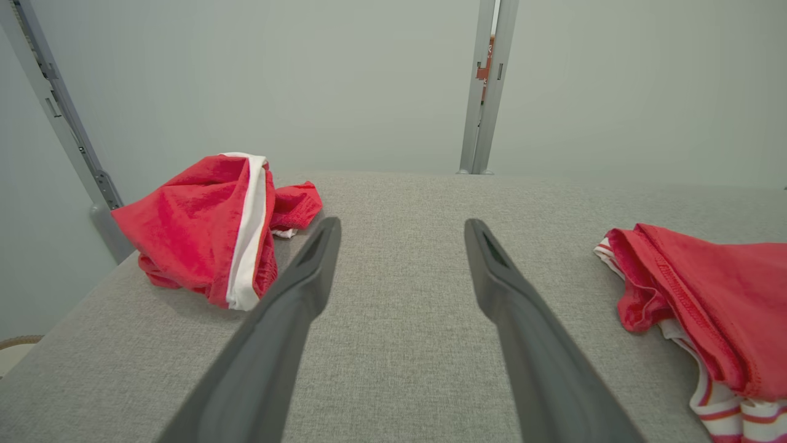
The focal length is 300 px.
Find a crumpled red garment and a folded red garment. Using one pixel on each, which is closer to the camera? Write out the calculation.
Crumpled red garment: at (184, 222), depth ≈ 24.9 cm
Folded red garment: at (719, 289), depth ≈ 20.6 cm
Comparison: 20.6 < 24.9
Answer: folded red garment
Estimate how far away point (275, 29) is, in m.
0.63
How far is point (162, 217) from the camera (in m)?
0.24
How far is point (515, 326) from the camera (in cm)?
6.8
